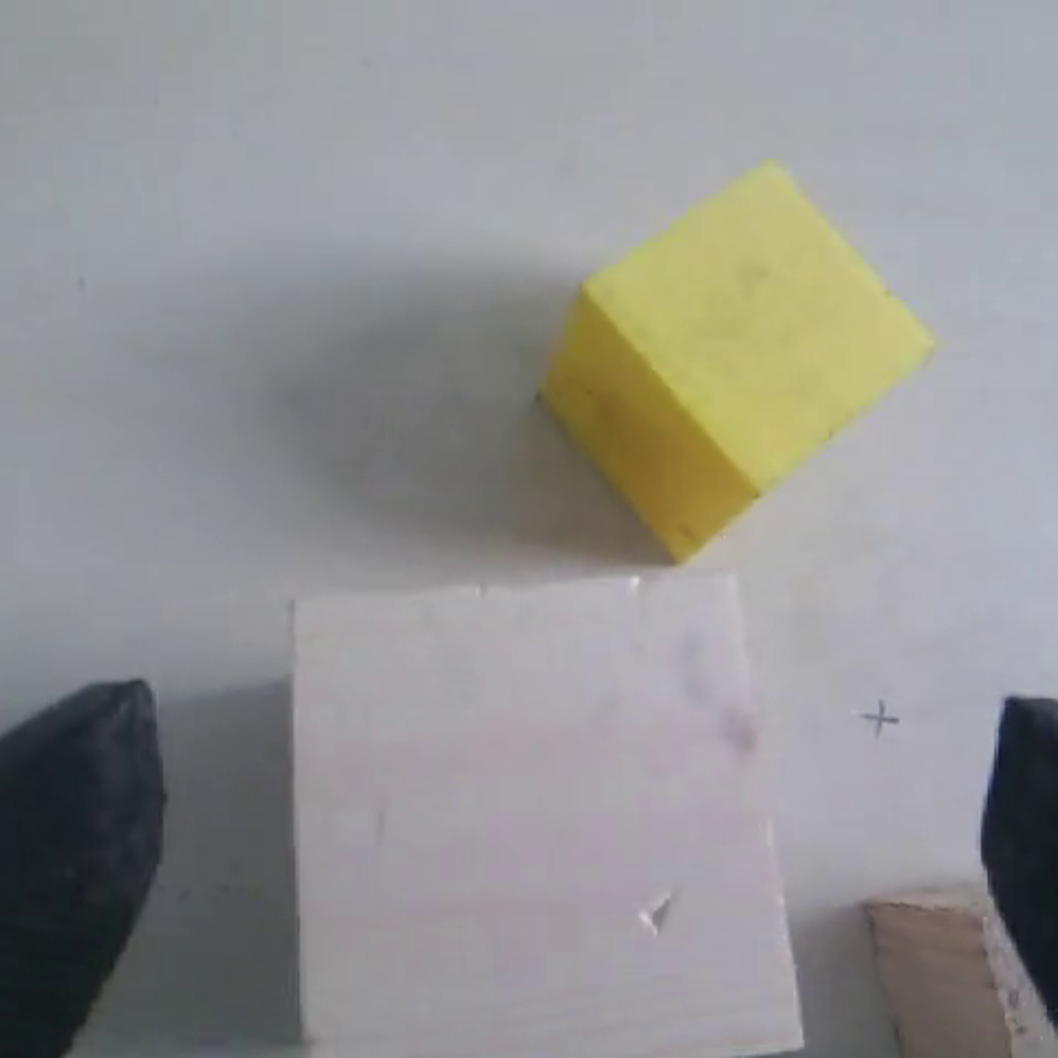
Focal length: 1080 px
Prompt: Which direction, right or left, should a viewer glance to move from the yellow cube at pixel (721, 351) over to the small wood cube at pixel (541, 865) in this picture?
1) right 2) left
Response: 2

Prompt: To put the yellow cube at pixel (721, 351) dead centre, is aiming the camera a bit more to the right the correct fix?
1) no 2) yes
Response: 2

Prompt: If y increases upward from the bottom of the image, is the y of the yellow cube at pixel (721, 351) minus the y of the small wood cube at pixel (541, 865) positive or negative?
1) positive 2) negative
Response: 1

Prompt: If this photo were flipped upside down, would the yellow cube at pixel (721, 351) appear above the small wood cube at pixel (541, 865)?
1) yes 2) no
Response: 2

